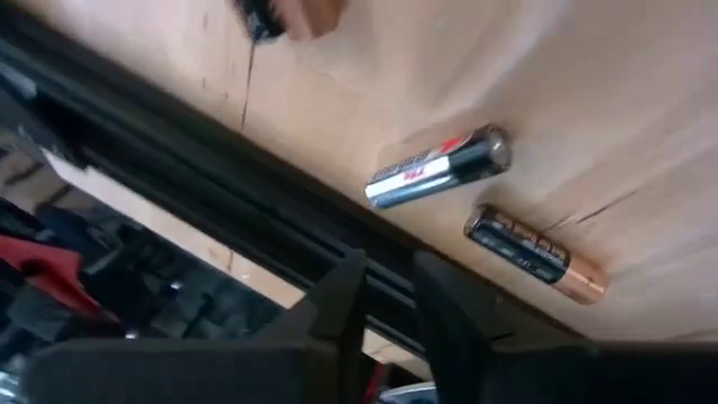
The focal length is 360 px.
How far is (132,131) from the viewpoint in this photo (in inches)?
6.19

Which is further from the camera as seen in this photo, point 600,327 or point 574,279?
point 600,327

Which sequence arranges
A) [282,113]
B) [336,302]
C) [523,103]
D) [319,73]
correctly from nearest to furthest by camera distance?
[336,302] → [523,103] → [319,73] → [282,113]

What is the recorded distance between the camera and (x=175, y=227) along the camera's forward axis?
274 millimetres

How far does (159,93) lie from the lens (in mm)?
154

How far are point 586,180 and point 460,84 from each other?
45 mm

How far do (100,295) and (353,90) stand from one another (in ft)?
6.583

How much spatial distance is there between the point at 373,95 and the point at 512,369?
0.282ft

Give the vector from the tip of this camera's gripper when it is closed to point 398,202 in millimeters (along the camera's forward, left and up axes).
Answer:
(22, -3, 20)

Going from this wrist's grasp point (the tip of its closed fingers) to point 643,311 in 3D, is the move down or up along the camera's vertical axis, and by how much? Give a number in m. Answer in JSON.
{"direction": "down", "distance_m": 0.020}

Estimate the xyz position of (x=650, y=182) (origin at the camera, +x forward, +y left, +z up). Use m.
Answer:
(0.096, -0.077, 0.006)

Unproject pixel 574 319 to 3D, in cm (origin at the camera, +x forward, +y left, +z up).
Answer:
(15.3, -9.1, -4.8)

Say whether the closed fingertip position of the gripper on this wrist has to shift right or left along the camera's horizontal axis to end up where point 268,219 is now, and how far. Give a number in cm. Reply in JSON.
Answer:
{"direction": "left", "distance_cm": 5.1}

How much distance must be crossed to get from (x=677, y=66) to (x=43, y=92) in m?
0.229

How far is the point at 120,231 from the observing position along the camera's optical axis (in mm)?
2579

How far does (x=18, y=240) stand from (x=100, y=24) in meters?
1.688

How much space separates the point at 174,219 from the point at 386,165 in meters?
0.197

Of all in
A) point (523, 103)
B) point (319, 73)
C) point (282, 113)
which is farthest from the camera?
point (282, 113)

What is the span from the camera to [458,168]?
107mm

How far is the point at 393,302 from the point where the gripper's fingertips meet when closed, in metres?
0.083

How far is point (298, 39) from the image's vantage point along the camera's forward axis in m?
0.097

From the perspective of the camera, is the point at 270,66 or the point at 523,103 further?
the point at 270,66

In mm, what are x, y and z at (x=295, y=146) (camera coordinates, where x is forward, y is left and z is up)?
(146, 27, 24)

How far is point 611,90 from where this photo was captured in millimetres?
83

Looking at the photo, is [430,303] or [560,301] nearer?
[430,303]

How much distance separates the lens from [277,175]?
5.97 inches

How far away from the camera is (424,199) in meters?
0.137
